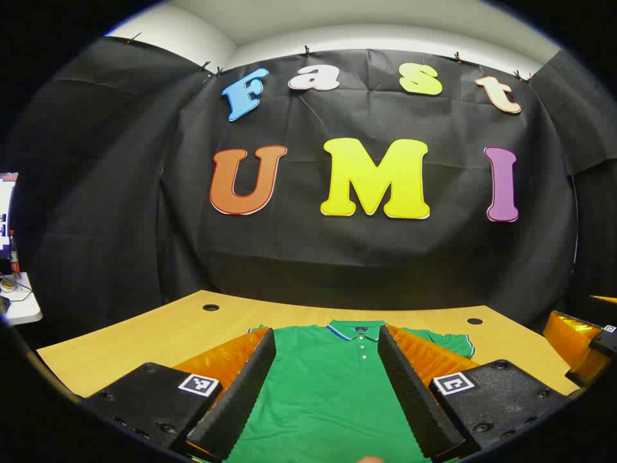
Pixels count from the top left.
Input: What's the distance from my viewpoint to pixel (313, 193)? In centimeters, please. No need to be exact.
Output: 65
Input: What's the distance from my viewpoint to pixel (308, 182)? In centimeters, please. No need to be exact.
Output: 66
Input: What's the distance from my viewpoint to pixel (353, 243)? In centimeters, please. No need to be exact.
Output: 61
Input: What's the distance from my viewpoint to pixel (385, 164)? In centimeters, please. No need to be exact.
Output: 59
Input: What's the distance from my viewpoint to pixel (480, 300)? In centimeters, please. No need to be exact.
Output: 51
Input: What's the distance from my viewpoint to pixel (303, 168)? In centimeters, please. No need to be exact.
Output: 67
